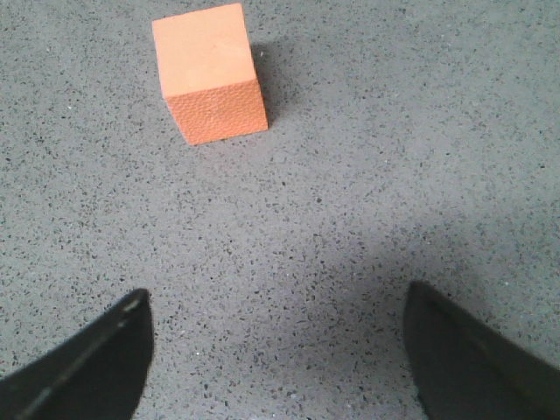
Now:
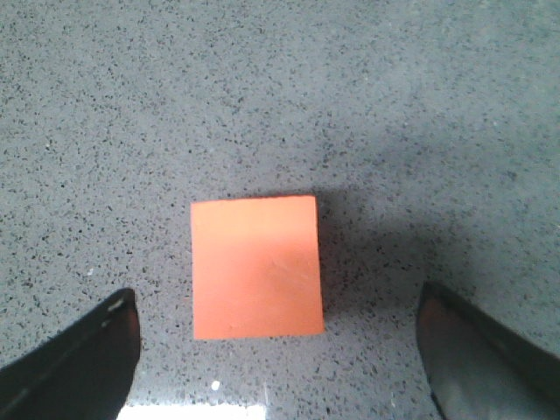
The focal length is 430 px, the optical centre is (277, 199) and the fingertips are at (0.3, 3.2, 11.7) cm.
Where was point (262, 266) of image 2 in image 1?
[206, 48]
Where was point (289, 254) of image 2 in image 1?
[225, 38]
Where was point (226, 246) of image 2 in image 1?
[179, 41]
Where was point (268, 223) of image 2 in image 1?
[208, 23]
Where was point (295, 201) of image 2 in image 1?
[227, 8]
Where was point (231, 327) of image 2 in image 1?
[189, 86]
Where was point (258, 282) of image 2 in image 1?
[204, 57]
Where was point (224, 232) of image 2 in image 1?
[177, 33]
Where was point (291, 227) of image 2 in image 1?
[225, 23]
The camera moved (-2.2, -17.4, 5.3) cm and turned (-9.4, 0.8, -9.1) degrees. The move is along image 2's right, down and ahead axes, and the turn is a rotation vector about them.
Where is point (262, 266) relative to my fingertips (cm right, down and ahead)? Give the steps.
Match in image 1: (206, 48)
Lens distortion: small
Corrected for the turn = (206, 48) rotated by (9.4, -0.8, 9.1) degrees = (227, -48)
Disparity in y = -48 − 266 = -314 px
Pixels from centre = -48 − 199 = -247 px
Depth = (focal length × move down − pixels from centre × move ahead) ÷ disparity = (430 × (-17.4) − (-247) × 5.3) ÷ (-314) = (-7482 − (-1309.1)) ÷ (-314) = -6172.9 ÷ (-314) = 19.7 cm
Right of the camera = (x − centre x) × depth ÷ focal length = (262 − 277) × 19.7 ÷ 430 = -0.7 cm
Down from the camera = (y − centre y) × depth ÷ focal length = (266 − 199) × 19.7 ÷ 430 = 3.1 cm
Offset = (right, down, depth) − fingertips = (-0.7, 3.1, 19.7) − (0.3, 3.2, 11.7) = (-1.0, -0.1, 8.0) cm
Would the fingertips close on that exact spot? no
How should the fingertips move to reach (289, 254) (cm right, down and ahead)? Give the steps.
Match in image 1: (225, 38)
Lens distortion: small
Corrected for the turn = (225, 38) rotated by (9.4, -0.8, 9.1) degrees = (249, -56)
Disparity in y = -56 − 254 = -310 px
Pixels from centre = -56 − 199 = -255 px
Depth = (focal length × move down − pixels from centre × move ahead) ÷ disparity = (430 × (-17.4) − (-255) × 5.3) ÷ (-310) = (-7482 − (-1351.5)) ÷ (-310) = -6130.5 ÷ (-310) = 19.8 cm
Right of the camera = (x − centre x) × depth ÷ focal length = (289 − 277) × 19.8 ÷ 430 = 0.6 cm
Down from the camera = (y − centre y) × depth ÷ focal length = (254 − 199) × 19.8 ÷ 430 = 2.5 cm
Offset = (right, down, depth) − fingertips = (0.6, 2.5, 19.8) − (0.3, 3.2, 11.7) = (0.3, -0.7, 8.1) cm
Would the fingertips close on that exact spot? no
